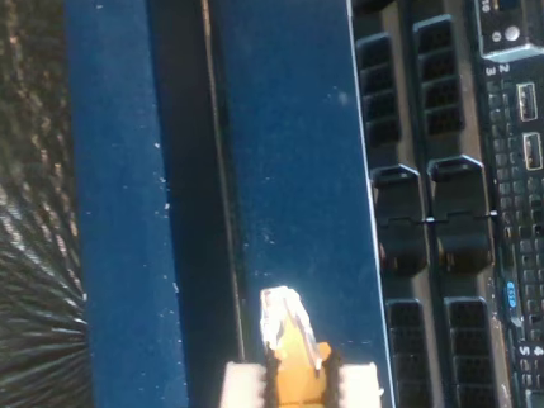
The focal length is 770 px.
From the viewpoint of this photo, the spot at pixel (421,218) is 31.2 cm away.
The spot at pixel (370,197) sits 33.0 cm from the camera.
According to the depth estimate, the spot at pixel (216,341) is 40.9 cm from the camera.
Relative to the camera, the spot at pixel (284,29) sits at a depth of 37.7 cm.
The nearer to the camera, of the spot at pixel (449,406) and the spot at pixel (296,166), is the spot at pixel (449,406).
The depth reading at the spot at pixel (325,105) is 35.8 cm.
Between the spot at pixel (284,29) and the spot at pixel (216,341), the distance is 16.5 cm.
